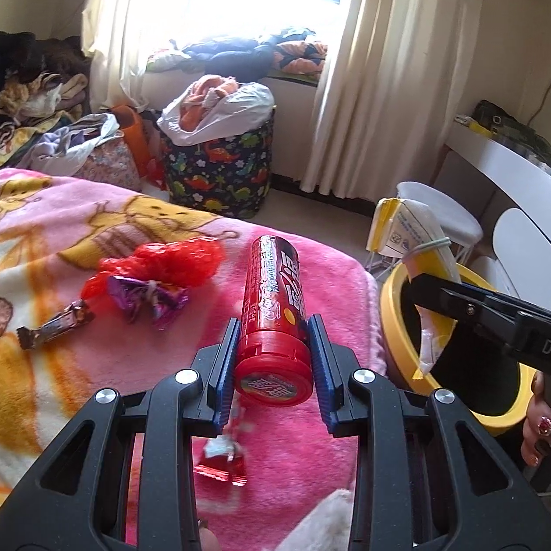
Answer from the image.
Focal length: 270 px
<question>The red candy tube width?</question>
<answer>27mm wide.</answer>
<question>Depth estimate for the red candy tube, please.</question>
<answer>Roughly 88mm from the viewpoint.</answer>
